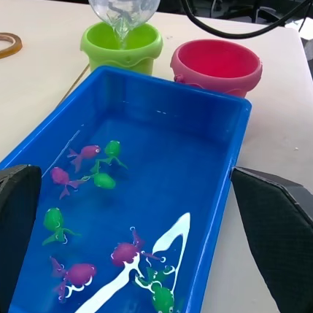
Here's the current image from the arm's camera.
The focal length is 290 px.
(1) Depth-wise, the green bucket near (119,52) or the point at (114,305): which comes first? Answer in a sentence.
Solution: The closer one is the point at (114,305).
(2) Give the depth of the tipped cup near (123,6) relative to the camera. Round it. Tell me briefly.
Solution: Depth: 37cm.
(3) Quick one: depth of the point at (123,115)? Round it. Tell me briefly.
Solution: Depth: 40cm.
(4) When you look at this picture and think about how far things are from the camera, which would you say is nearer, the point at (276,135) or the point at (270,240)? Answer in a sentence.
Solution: The point at (270,240) is nearer the lens.
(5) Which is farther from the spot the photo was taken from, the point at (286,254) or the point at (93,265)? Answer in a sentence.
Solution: It would be the point at (93,265).
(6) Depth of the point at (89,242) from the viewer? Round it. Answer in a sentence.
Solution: The camera is 26cm from the point at (89,242).
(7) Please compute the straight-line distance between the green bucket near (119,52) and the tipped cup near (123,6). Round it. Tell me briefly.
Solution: Looks like 7cm.
